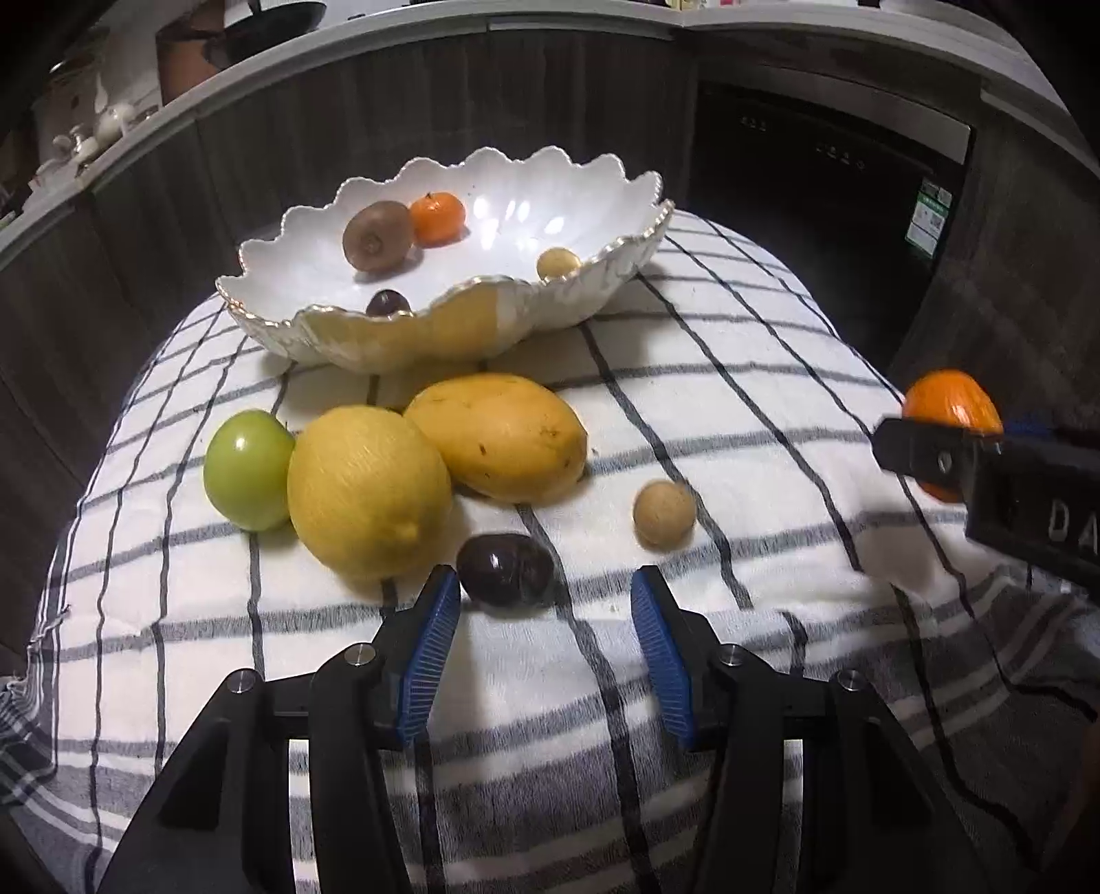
[request] Which is farther away in this picture, the brown kiwi seen at [377, 233] or the dark purple fruit seen at [505, 561]?
[reply] brown kiwi
[request] Please estimate how far the white scalloped bowl seen at [605, 206] lies from the yellow lemon seen at [368, 492]. (Unit: cm) Number only.
[reply] 26.5
[request] Determine whether the small tan round fruit seen at [663, 514] is narrower than 1 cm. True or false?
[reply] false
[request] Which is more close to camera, the yellow lemon seen at [368, 492] or the small orange tangerine seen at [438, 216]?
[reply] yellow lemon
